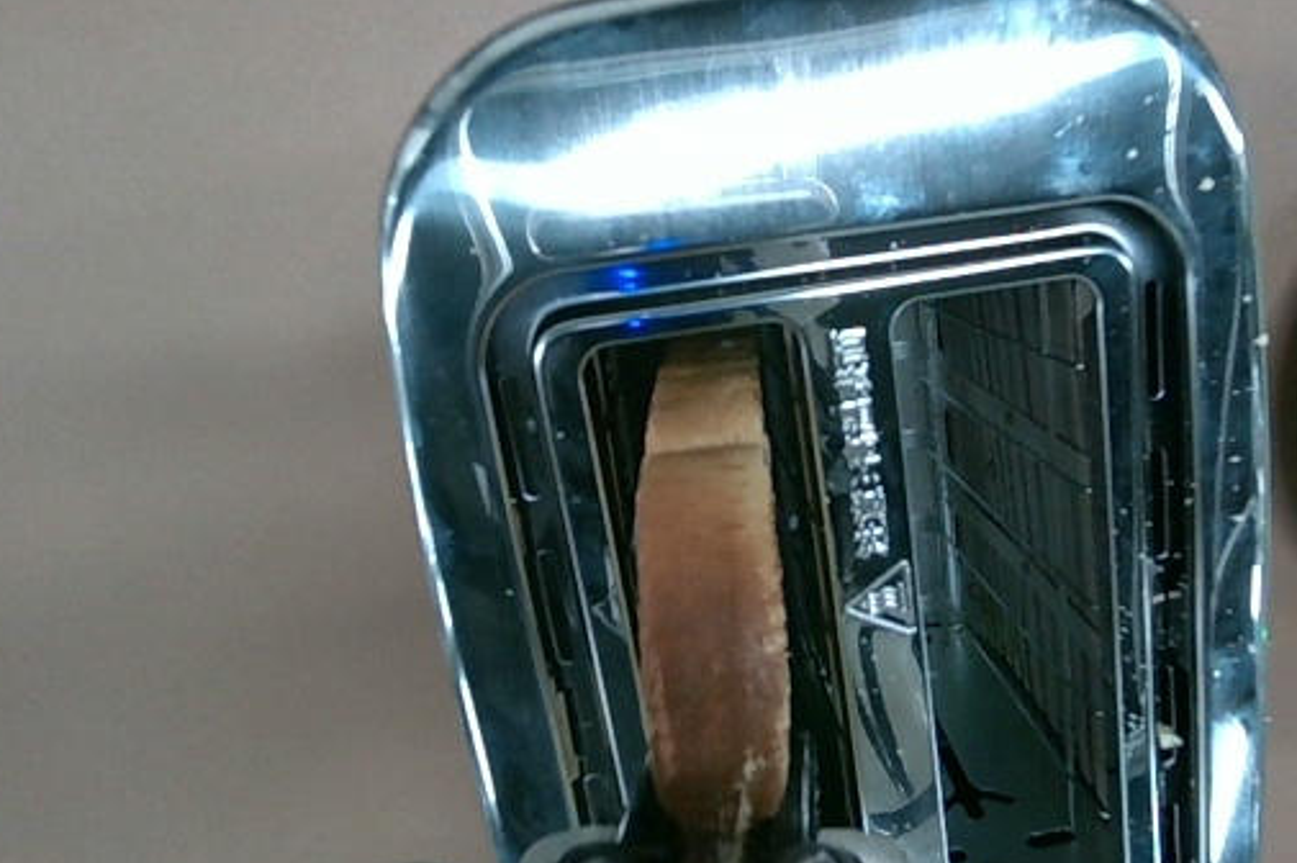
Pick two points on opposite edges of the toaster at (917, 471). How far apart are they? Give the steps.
Real size ≈ 14.8 cm
Edges: (412, 471), (1264, 471)
Size in pixels = 1264 − 412 = 852 px
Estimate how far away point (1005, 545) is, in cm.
23.2
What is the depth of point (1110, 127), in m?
0.160
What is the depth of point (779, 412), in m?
0.169
